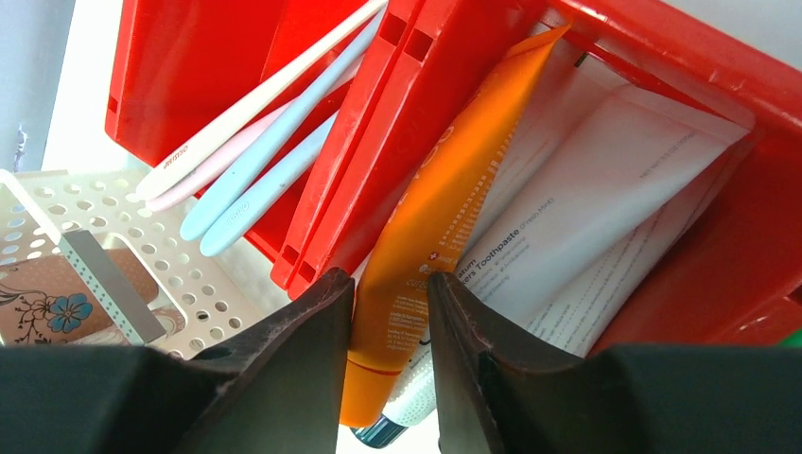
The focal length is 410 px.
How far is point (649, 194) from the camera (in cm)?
12.8
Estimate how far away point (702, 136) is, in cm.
12.5
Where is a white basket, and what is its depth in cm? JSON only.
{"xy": [57, 202], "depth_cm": 24.5}
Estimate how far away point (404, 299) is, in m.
0.129
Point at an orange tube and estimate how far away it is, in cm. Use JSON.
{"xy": [429, 224], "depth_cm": 12.2}
